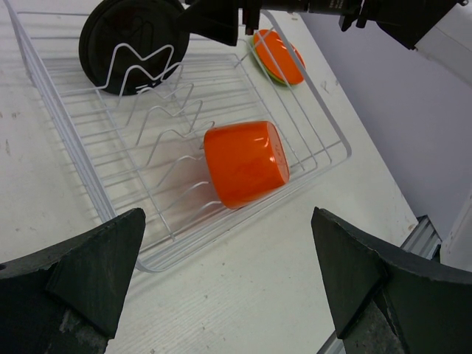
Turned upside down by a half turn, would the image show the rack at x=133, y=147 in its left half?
No
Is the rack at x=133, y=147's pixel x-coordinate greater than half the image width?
No
